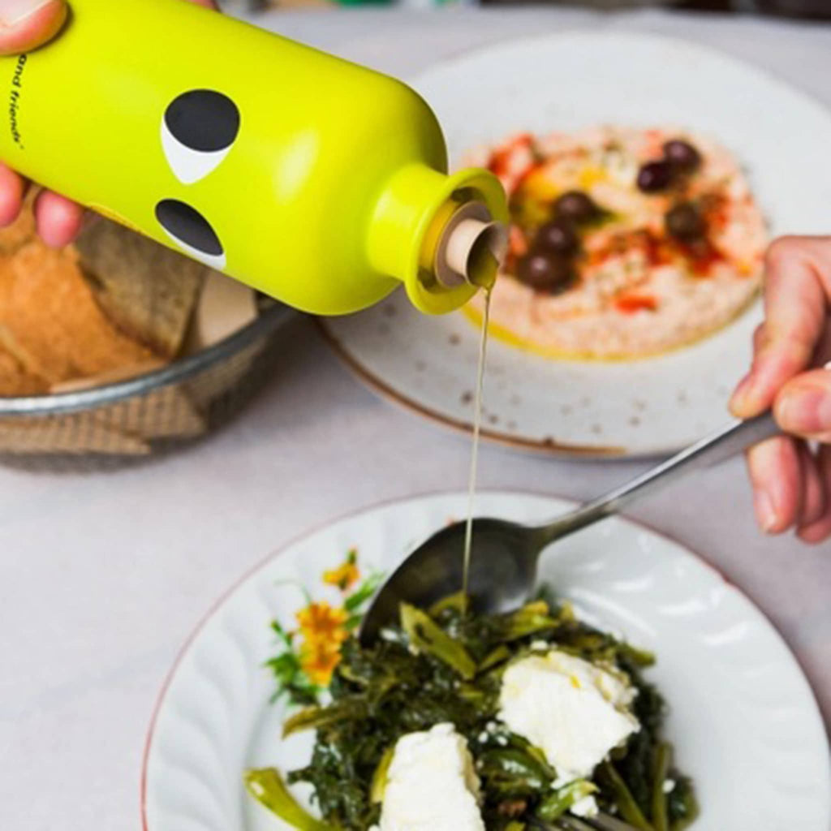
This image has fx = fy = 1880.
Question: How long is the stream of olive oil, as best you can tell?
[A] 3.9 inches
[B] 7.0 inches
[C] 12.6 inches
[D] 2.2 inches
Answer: [A]

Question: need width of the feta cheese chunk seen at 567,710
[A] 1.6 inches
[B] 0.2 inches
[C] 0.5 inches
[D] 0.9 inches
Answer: [A]

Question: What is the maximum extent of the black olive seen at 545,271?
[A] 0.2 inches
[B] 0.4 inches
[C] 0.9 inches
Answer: [C]

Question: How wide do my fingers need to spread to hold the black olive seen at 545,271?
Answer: 0.6 inches

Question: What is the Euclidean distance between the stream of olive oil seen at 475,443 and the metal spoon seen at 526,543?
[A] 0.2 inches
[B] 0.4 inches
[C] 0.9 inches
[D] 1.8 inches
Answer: [D]

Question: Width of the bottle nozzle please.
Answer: 0.9 inches

